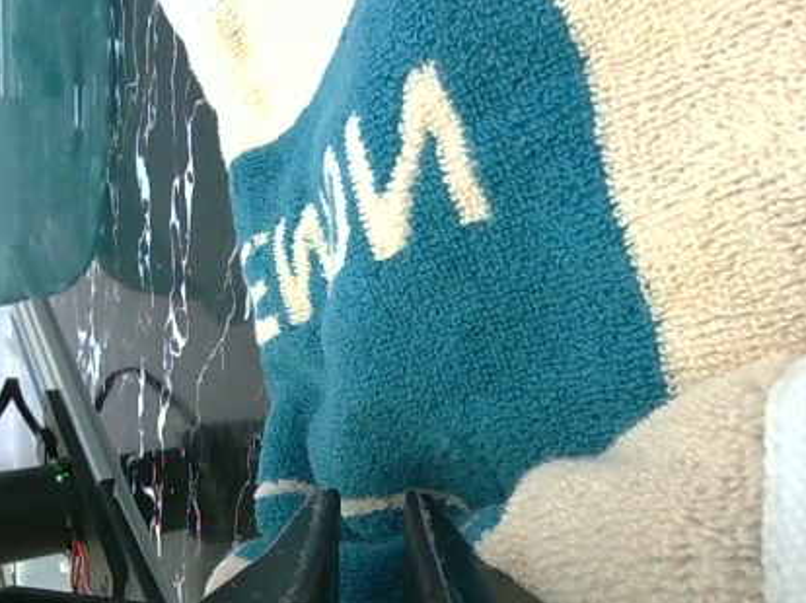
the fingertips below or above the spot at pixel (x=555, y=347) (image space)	Below.
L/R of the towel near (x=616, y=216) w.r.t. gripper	Right.
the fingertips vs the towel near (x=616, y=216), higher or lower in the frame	Lower.
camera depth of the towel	0.11 m.
